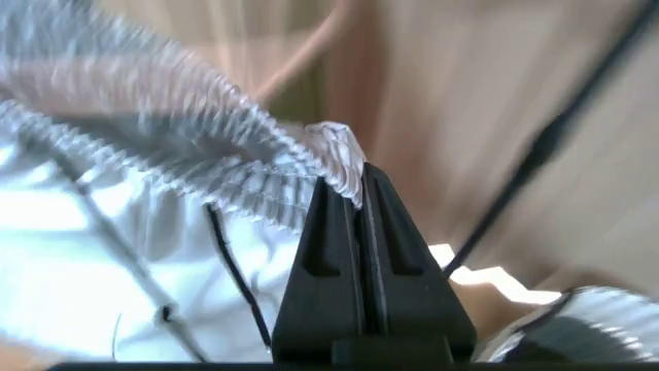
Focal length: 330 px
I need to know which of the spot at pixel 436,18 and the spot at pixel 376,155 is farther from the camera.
The spot at pixel 376,155.

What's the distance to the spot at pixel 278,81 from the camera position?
82.7 cm.

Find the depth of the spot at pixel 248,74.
84.1 cm.

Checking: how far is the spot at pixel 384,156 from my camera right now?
89.9 cm.

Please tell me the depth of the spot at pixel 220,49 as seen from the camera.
80.9 cm.

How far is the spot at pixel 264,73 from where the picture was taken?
82.2 cm.

